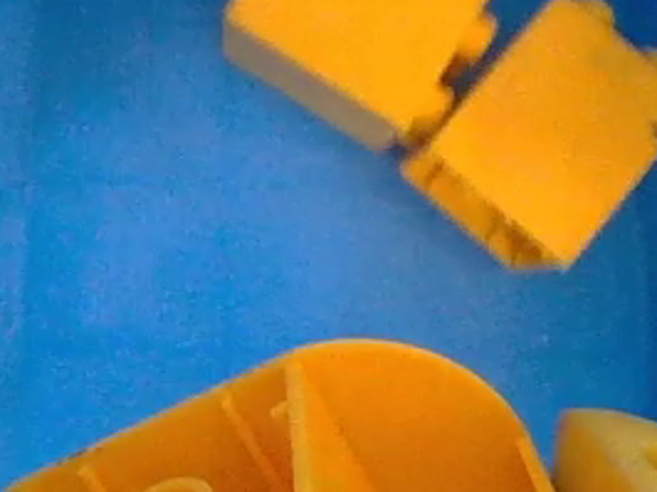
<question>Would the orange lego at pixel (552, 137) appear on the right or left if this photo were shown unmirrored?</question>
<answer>Right.</answer>
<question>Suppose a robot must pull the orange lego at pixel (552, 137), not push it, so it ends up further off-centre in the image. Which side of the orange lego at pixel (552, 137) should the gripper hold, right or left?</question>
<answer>Right.</answer>
